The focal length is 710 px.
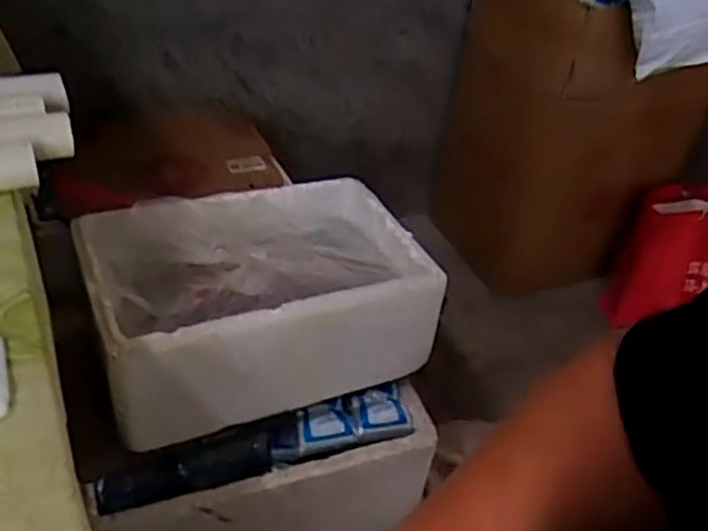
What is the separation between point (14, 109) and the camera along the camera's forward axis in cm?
61.1

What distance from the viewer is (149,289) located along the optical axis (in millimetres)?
840

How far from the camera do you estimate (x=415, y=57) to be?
4.387 ft

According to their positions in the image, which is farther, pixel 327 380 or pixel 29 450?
pixel 327 380

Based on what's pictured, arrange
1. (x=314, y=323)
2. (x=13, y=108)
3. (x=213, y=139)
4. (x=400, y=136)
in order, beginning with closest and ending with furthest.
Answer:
(x=13, y=108) → (x=314, y=323) → (x=213, y=139) → (x=400, y=136)

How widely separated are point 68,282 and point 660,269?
4.060 feet

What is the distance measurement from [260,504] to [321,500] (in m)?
0.087

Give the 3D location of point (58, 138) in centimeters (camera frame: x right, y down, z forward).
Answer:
(-24.9, -10.7, 60.3)

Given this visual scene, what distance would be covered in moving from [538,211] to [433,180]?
36.0 centimetres

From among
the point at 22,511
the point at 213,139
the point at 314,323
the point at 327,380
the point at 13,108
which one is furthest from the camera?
the point at 213,139

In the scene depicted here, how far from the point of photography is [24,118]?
60.2 centimetres

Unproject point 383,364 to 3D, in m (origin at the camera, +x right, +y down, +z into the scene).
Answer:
(0.037, 0.126, 0.915)

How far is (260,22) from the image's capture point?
1156 millimetres

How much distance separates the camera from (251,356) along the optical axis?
785 millimetres

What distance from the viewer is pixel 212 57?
1.200 metres

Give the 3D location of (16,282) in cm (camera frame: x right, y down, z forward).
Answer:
(-24.1, 1.2, 51.2)

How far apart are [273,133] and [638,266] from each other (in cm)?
85.2

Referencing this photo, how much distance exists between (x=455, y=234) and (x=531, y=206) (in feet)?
0.713

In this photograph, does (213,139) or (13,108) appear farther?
(213,139)

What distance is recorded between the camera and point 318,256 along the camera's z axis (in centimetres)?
92.3

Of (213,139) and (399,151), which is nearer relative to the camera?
(213,139)

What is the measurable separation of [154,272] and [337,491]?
1.171 ft

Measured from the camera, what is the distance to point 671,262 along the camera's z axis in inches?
61.80
